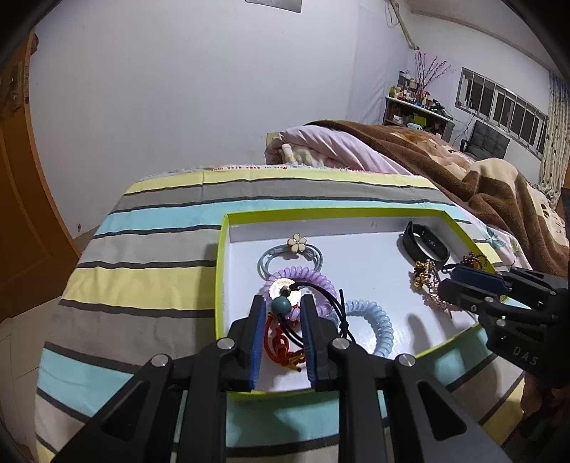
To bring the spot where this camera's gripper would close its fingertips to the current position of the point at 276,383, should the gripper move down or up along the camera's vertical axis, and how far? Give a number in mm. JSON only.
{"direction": "down", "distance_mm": 52}

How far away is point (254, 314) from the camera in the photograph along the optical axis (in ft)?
0.327

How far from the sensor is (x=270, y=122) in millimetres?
1218

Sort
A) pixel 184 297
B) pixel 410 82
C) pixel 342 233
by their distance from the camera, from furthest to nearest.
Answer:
pixel 410 82
pixel 342 233
pixel 184 297

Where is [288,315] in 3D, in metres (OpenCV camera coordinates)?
(0.004, 0.046, 0.139)

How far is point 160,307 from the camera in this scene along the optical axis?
0.151m

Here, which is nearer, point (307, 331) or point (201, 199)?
point (307, 331)

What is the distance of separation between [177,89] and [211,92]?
18.6 cm

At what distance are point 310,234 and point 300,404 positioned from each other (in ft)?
0.515

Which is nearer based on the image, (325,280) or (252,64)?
(325,280)

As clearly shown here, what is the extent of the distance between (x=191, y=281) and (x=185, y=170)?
9.22 inches

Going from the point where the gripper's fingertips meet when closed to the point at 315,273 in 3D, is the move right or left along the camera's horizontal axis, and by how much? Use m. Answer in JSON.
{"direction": "right", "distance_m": 0.027}

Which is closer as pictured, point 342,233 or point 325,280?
point 325,280

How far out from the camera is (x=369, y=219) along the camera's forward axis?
22.6cm

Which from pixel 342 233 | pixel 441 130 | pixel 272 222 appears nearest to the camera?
pixel 272 222

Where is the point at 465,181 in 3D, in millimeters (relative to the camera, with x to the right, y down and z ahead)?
(590, -202, 496)

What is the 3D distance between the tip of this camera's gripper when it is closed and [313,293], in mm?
41

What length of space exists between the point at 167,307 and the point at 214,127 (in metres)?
1.142

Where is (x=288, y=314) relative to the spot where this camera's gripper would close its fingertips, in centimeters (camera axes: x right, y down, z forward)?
(0.5, 1.1, 0.8)

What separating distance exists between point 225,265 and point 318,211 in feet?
0.340

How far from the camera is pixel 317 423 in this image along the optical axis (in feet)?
0.326

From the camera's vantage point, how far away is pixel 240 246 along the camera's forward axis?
8.11 inches

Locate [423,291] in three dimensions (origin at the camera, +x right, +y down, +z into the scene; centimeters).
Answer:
(13.7, 4.5, 17.6)

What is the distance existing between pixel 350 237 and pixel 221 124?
1.117 metres

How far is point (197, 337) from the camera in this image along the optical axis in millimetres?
138

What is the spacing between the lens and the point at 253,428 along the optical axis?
3.76 inches

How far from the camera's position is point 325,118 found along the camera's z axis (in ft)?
4.785
